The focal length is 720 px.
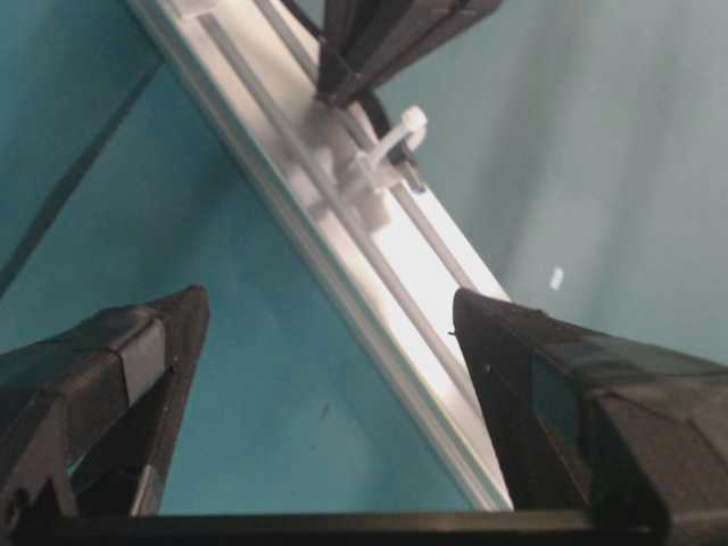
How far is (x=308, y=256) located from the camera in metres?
0.321

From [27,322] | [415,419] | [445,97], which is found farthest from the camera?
[445,97]

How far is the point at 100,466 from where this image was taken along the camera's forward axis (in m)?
0.129

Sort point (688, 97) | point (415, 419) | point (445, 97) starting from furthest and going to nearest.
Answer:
1. point (688, 97)
2. point (445, 97)
3. point (415, 419)

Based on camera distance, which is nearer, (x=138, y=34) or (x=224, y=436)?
(x=224, y=436)

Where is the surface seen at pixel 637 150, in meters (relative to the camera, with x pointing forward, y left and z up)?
(0.421, -0.168, 0.068)

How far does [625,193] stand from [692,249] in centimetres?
4.9

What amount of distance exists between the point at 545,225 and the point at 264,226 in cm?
14.9

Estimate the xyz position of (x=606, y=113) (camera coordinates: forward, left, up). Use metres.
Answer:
(0.424, -0.151, 0.091)

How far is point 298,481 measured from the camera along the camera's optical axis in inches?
11.68

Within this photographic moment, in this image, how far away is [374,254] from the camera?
0.312m

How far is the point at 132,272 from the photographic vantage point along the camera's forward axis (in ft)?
0.997

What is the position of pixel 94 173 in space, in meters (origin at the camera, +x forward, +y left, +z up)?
(0.315, 0.111, 0.041)

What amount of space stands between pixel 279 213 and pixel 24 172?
10.9 cm

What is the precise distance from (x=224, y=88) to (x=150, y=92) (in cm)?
4.3

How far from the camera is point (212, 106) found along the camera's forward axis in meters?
0.329

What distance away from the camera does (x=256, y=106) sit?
320 millimetres

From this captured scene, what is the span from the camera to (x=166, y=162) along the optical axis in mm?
327

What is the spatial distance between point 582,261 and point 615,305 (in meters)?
0.028

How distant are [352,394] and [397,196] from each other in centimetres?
9.1

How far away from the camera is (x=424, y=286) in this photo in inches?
12.43

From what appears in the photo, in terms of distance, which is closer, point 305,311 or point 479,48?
point 305,311
